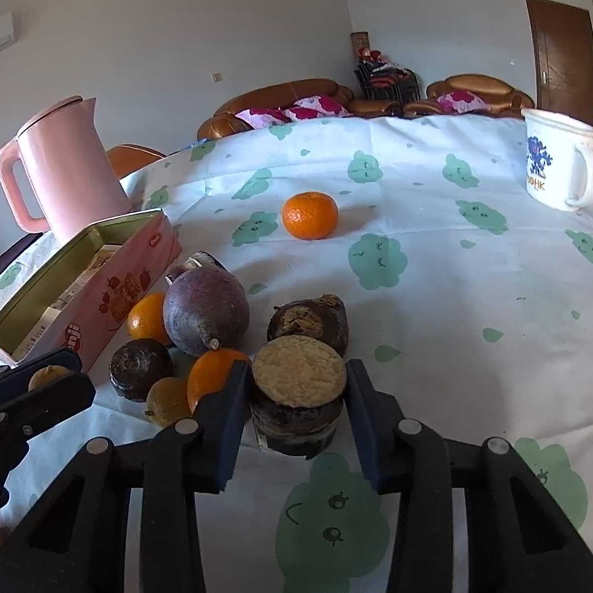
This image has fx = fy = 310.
A curtain is raised over the photo from its bottom edge. Which of the lone orange @ (310, 215) or the dark cut round gets covered first?
Answer: The dark cut round.
Sorting items by how far they are from the camera, farthest first, does the lone orange @ (310, 215) come after the dark cut round?
Answer: No.
Viewed upside down, would the dark cut round look higher in the photo than the lone orange @ (310, 215)?
Answer: Yes.
